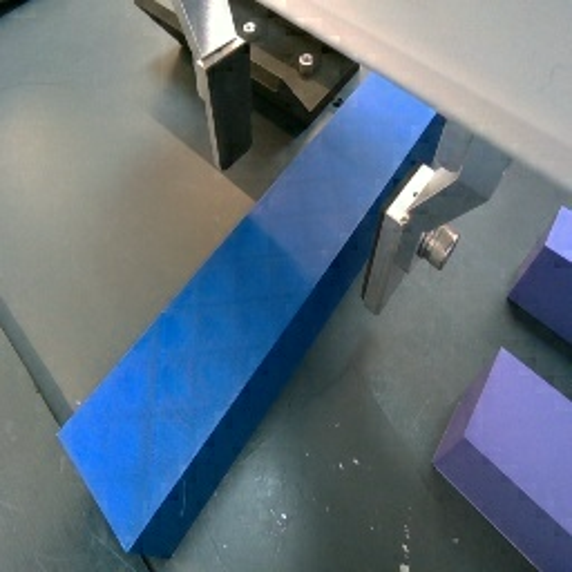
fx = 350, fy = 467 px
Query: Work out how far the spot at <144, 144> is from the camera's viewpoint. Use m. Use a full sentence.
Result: The camera's distance to the spot at <144, 144> comes out to 0.21 m.
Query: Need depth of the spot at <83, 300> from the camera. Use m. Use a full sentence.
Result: The z-distance from the camera to the spot at <83, 300> is 0.17 m.
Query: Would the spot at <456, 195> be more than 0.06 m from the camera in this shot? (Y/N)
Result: Y
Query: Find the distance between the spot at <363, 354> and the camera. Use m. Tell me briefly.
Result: The spot at <363, 354> is at a depth of 0.15 m.
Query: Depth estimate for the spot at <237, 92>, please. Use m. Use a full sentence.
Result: The camera is separated from the spot at <237, 92> by 0.15 m.
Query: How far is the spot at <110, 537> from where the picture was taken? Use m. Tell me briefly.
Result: The depth of the spot at <110, 537> is 0.12 m.
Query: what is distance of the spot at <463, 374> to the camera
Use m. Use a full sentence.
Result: The spot at <463, 374> has a depth from the camera of 0.15 m.
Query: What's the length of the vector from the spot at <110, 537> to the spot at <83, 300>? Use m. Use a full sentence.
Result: The 3D distance between the spot at <110, 537> and the spot at <83, 300> comes to 0.09 m.
